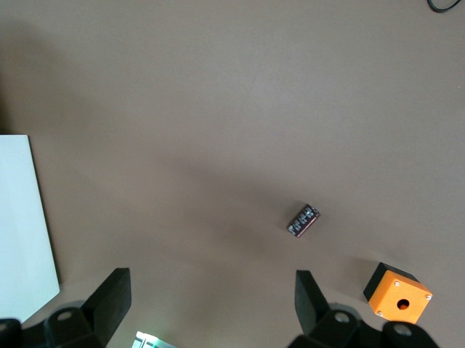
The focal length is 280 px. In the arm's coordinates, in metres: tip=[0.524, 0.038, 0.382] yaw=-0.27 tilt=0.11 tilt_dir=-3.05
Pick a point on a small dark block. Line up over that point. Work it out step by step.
Small dark block: pixel (309, 214)
Where the gripper would land: (247, 174)
Gap right in the image ~ 0.117 m
Gap up in the image ~ -0.073 m
Image right, in the arm's axes = (cos(yaw), sin(yaw)) = (cos(-0.27), sin(-0.27)) = (0.964, -0.267)
Image up, in the arm's axes = (-sin(yaw), cos(yaw)) = (0.267, 0.964)
Move = gap right * image right + gap up * image up = 0.117 * (0.964, -0.267) + (-0.073) * (0.267, 0.964) = (0.093, -0.102) m
Goal = tip + move = (0.524, 0.038) + (0.093, -0.102) = (0.617, -0.064) m
Distance to move = sqrt(0.093**2 + (-0.102)**2) = 0.138 m
Lined up before moving (within 0.02 m)? 0.138 >= 0.02, so no
